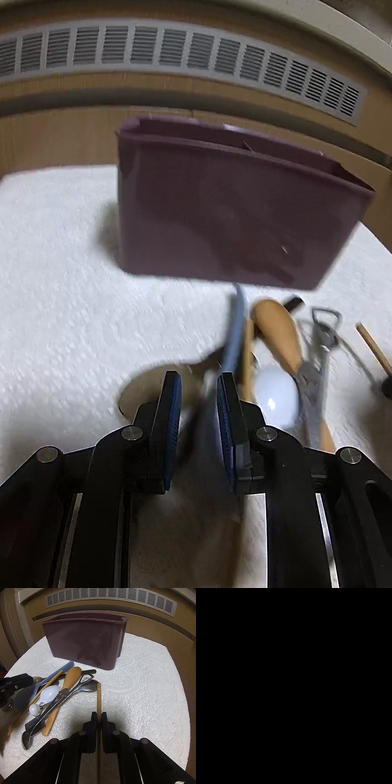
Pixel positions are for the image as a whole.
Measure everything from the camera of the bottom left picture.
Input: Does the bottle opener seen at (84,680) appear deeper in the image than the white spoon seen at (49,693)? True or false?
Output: true
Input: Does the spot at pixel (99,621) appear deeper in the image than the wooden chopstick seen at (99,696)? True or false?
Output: false
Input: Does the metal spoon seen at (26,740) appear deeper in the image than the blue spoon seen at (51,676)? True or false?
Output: false
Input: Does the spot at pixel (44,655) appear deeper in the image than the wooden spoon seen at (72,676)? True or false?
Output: true
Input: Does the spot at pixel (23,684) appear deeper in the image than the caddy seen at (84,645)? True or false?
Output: false
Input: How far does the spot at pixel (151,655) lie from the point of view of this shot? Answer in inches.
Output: 9.3
